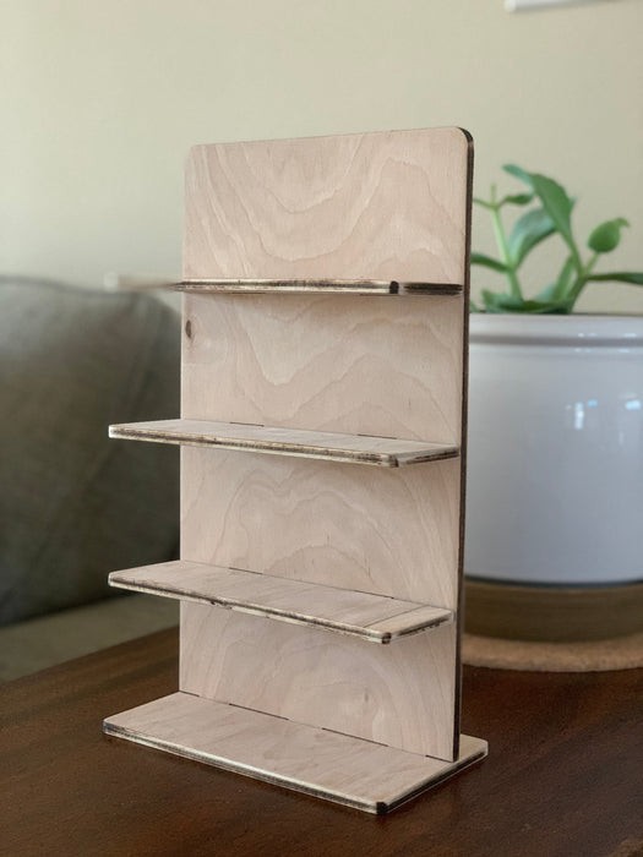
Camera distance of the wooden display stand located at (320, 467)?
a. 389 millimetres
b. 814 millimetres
b.
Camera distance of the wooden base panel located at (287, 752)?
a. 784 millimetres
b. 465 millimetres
a.
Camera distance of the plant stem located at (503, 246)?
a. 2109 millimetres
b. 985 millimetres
b.
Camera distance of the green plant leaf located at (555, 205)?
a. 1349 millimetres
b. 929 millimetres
b.
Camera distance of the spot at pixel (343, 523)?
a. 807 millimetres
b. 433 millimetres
a.
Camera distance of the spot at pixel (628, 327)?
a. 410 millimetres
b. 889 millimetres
b.
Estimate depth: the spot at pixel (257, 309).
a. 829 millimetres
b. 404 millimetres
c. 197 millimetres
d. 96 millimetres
a.
